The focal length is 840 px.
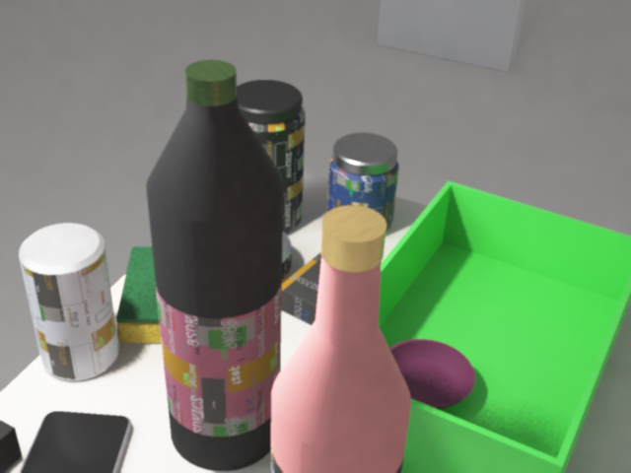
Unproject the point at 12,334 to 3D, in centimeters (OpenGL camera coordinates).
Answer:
(-67.1, -21.7, -186.3)

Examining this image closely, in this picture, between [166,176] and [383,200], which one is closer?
[166,176]

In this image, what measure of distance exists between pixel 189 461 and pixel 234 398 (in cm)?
8.5

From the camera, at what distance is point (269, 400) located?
24.62 inches

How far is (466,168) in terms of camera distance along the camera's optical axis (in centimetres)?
251.0

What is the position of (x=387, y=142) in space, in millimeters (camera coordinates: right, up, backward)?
(75, 98, -875)

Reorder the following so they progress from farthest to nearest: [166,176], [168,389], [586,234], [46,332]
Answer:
[586,234] > [46,332] > [168,389] > [166,176]

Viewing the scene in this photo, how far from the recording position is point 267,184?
1.719ft

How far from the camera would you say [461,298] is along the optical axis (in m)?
0.82

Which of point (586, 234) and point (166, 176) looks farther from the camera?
point (586, 234)

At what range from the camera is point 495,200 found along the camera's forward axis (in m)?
0.83

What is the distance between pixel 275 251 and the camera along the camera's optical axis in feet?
1.81

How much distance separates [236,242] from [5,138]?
2.25 m

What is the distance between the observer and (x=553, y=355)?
0.76 m

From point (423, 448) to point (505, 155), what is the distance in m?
2.07

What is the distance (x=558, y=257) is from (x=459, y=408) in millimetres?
215

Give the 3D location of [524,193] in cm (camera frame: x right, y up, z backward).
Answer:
(59.7, 12.3, -241.0)

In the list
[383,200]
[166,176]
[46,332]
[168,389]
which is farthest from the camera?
[383,200]

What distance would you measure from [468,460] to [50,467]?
31.0cm

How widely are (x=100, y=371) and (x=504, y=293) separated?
38.9 cm

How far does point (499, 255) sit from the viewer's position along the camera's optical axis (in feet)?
2.83

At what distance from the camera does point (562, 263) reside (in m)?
0.83
